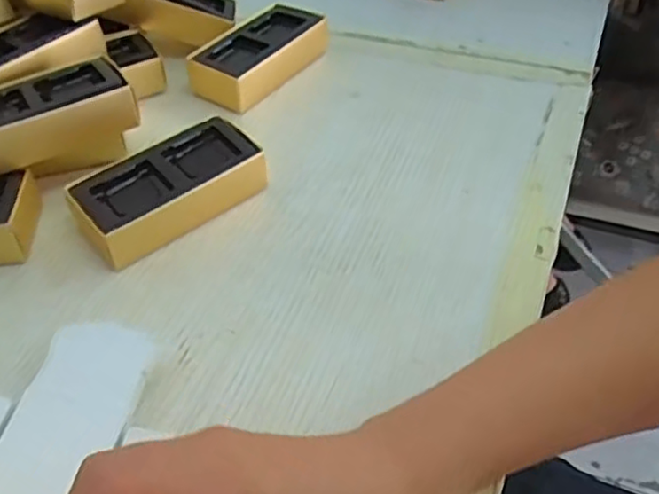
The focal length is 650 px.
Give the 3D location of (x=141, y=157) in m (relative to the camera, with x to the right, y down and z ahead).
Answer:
(-0.118, -0.056, 0.397)

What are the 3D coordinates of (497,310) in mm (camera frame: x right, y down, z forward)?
(89, 34, 355)

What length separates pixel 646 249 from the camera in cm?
127.2

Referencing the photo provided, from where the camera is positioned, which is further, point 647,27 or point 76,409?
point 647,27

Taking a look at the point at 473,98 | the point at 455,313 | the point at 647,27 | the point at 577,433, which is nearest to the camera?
the point at 577,433

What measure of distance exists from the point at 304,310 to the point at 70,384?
126mm

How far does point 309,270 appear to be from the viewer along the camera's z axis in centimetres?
37.6

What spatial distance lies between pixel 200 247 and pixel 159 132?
138 mm

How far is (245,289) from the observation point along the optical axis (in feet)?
1.195

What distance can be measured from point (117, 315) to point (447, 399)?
0.189 m

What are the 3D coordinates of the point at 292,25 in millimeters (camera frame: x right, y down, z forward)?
(-32, -188, 540)

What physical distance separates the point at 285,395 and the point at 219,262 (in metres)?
0.099

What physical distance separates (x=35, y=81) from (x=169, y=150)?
10.5 cm

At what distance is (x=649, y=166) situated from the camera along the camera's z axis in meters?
0.803

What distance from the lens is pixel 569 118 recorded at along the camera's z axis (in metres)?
0.471

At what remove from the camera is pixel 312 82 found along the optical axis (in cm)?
50.9

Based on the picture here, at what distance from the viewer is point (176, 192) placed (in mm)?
389

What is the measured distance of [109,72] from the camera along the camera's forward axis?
1.339ft

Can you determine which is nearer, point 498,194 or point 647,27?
point 498,194

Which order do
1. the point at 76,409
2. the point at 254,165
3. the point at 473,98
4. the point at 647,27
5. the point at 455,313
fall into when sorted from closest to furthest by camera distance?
the point at 76,409, the point at 455,313, the point at 254,165, the point at 473,98, the point at 647,27

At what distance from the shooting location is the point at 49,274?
1.230 feet

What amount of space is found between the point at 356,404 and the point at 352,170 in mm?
175

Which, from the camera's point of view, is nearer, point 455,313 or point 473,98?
point 455,313
